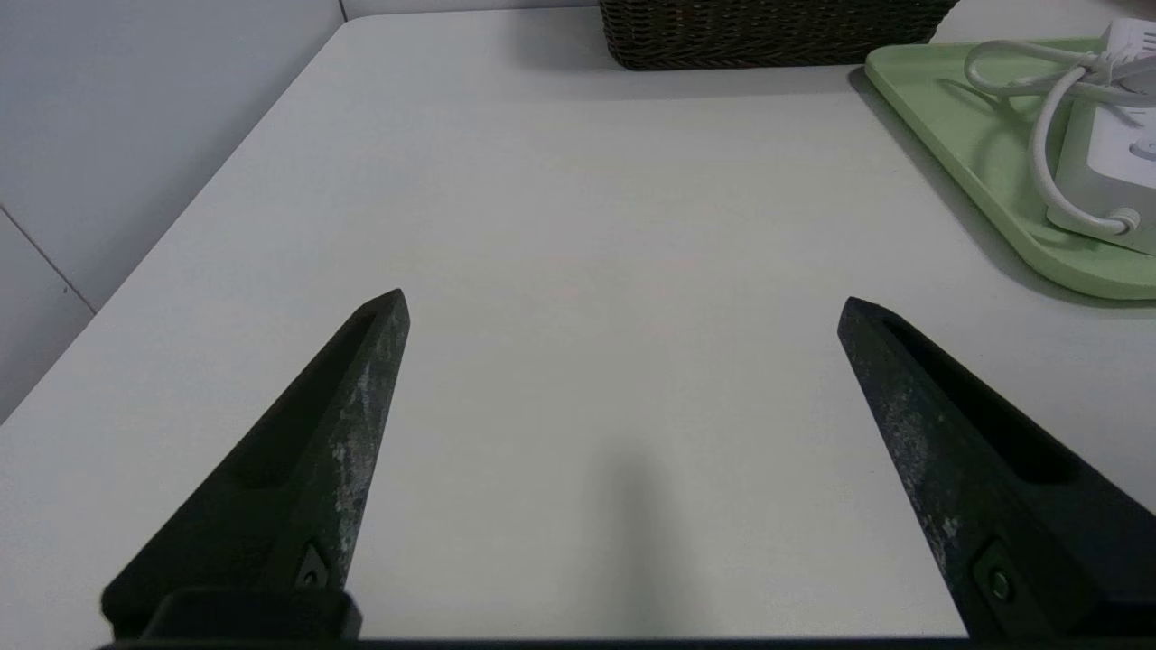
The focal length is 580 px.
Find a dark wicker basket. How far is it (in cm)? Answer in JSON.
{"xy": [664, 32], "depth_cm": 40.9}
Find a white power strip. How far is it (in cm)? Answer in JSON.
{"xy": [1105, 172], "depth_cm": 25.6}
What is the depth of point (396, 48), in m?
0.497
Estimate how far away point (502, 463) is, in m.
0.202
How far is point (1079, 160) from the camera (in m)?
0.280
